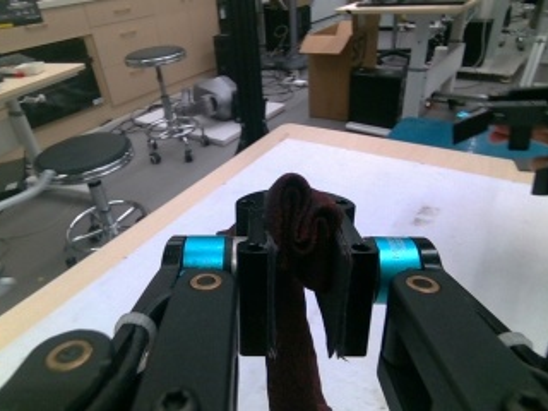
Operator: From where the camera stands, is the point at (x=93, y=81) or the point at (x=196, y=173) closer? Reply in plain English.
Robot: That's the point at (x=196, y=173).
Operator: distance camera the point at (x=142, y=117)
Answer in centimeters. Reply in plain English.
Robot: 272 centimetres.
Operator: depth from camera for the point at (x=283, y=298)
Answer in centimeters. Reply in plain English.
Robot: Roughly 10 centimetres.
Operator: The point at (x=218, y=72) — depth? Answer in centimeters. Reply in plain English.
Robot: About 347 centimetres.
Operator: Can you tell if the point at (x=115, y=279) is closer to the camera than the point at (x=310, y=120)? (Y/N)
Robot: Y
